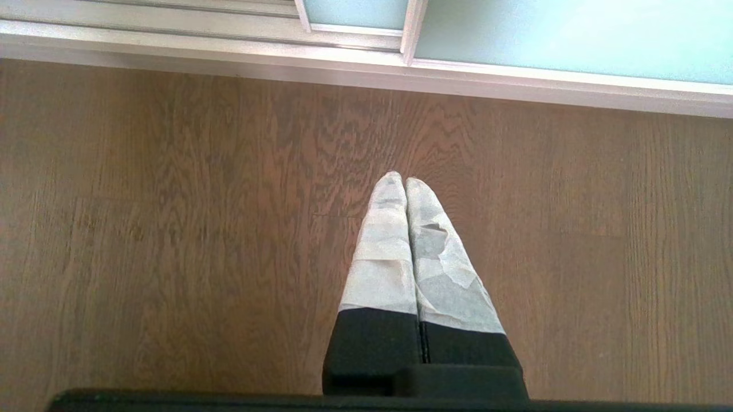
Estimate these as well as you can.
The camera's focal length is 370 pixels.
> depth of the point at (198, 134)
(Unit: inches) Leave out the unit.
24.5
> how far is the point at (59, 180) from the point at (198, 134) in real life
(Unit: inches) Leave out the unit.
9.6
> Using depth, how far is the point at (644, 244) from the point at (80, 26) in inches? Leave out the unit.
39.1
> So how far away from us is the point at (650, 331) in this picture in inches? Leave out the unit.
24.7
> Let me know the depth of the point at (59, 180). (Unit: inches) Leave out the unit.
24.0
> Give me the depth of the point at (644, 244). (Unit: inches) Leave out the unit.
25.3
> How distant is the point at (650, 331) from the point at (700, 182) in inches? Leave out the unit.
11.2
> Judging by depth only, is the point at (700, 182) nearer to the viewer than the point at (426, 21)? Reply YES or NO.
NO
